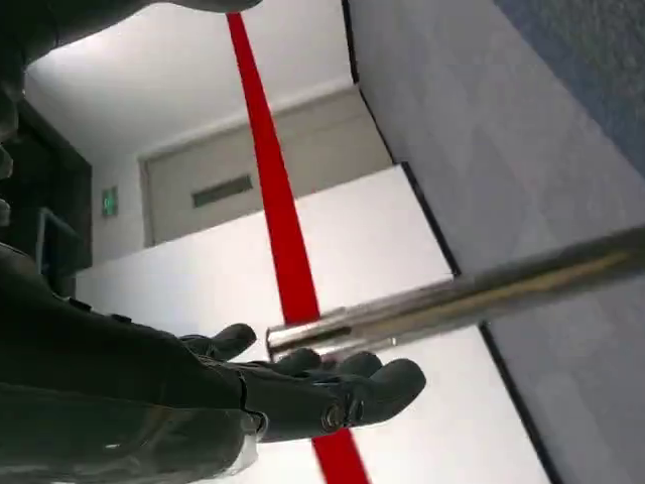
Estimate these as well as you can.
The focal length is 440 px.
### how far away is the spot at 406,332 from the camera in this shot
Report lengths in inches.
Estimated at 22.0 inches.

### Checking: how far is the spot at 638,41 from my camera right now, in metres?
Roughly 1.035 metres.

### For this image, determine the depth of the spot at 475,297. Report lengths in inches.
Roughly 22.0 inches from the viewpoint.

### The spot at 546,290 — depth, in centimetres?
56.6 centimetres, roughly.

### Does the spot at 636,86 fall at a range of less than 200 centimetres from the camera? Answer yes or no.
Yes

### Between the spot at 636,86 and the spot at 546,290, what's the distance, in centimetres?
Best guess: 83.1 centimetres.

